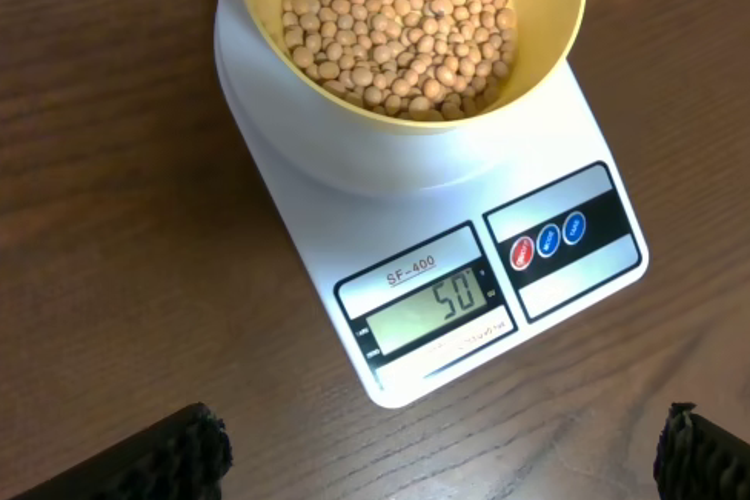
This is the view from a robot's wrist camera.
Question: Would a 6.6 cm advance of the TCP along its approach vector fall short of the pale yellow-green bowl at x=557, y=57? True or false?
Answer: True

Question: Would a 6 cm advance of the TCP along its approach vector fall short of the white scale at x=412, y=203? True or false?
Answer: True

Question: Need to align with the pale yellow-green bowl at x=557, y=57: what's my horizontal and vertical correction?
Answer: Right: 3.9 cm, up: 6.0 cm

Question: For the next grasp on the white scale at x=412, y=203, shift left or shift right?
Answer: Left

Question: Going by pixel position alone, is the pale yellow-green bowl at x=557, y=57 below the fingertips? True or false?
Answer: False

